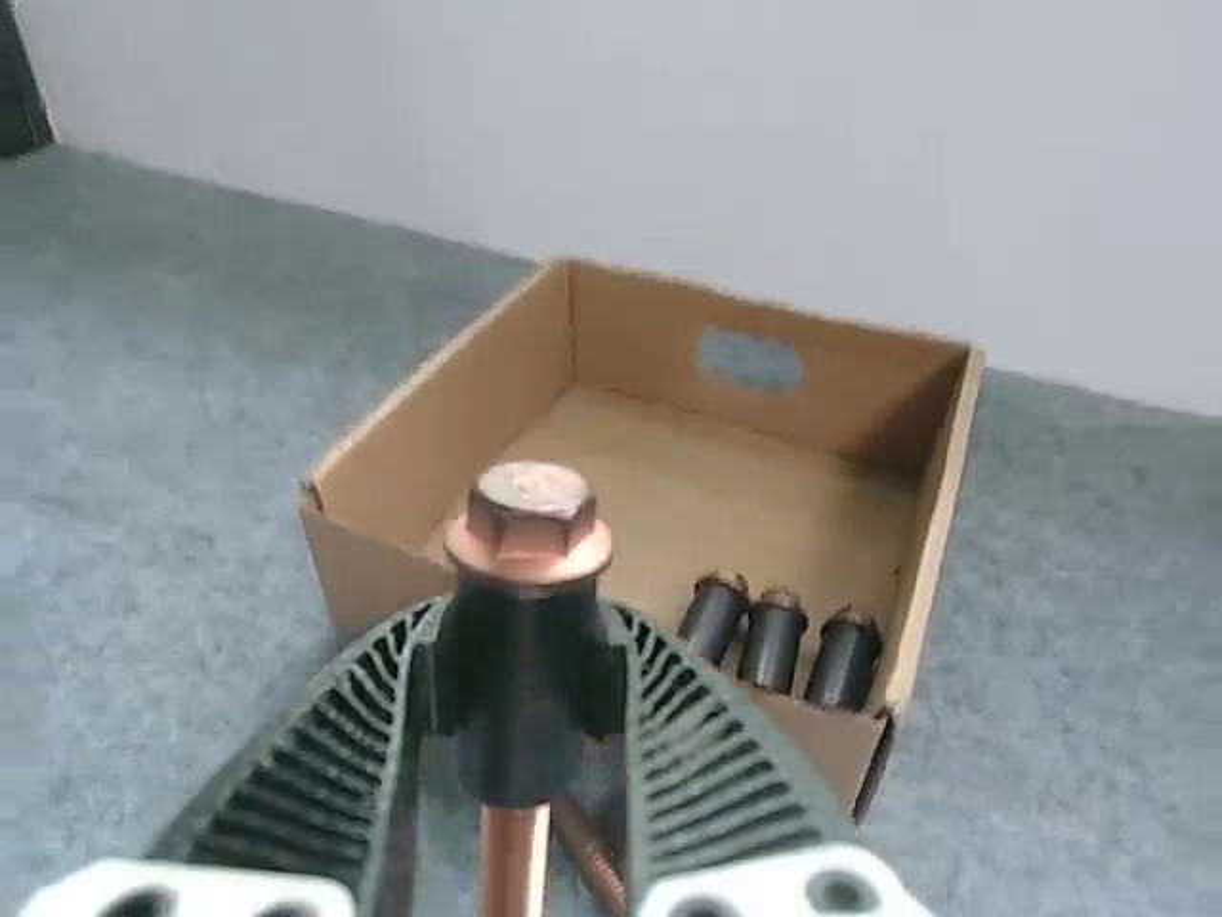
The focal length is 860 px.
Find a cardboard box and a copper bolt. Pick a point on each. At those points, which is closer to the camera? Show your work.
Cardboard box: pixel (774, 444), depth ≈ 41.5 cm
Copper bolt: pixel (510, 831), depth ≈ 12.3 cm
Depths: 12.3 < 41.5
Answer: copper bolt
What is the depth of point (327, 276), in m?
0.545
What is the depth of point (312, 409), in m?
0.429
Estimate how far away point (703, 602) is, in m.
0.299
